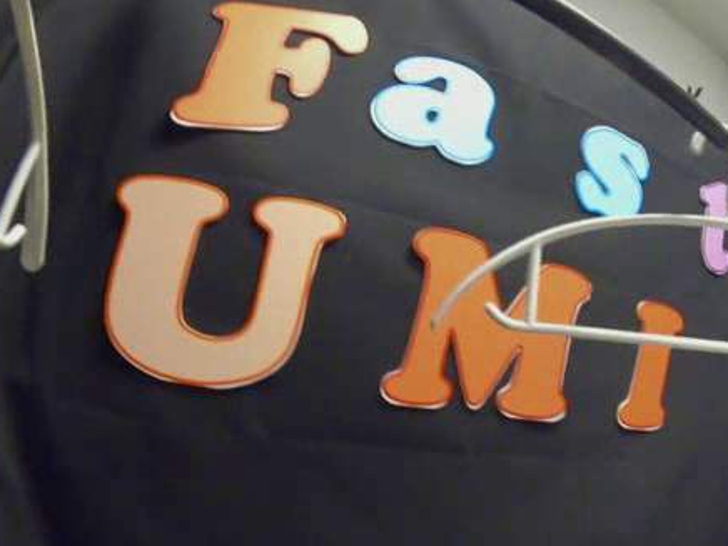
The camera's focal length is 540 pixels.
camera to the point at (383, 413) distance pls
74.2 centimeters
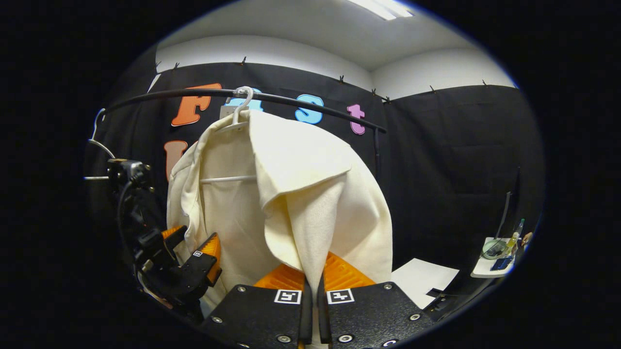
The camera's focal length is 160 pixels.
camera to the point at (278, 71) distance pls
83.3 centimeters
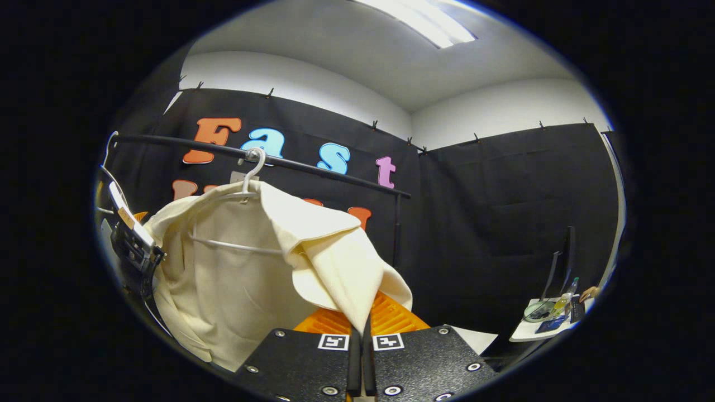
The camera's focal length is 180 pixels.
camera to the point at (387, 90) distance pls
195.0 centimeters
